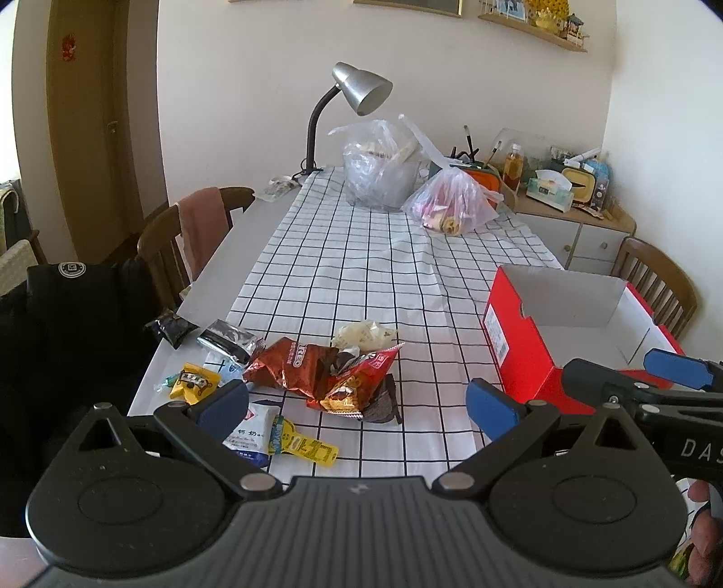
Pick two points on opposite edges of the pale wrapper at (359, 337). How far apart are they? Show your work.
Actual span ≈ 8.2 cm
Edges: (332, 341), (395, 332)
Span in pixels = √((395 − 332)² + (341 − 332)²) = 64 px
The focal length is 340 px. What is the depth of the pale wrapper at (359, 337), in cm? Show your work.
Depth = focal length × actual span / span in pixels = 340 × 8.2 / 64 = 43.6 cm
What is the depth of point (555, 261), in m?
0.725
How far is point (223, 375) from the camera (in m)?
0.399
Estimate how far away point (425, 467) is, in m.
0.323
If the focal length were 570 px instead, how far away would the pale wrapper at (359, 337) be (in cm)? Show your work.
Depth = focal length × actual span / span in pixels = 570 × 8.2 / 64 = 73.0 cm
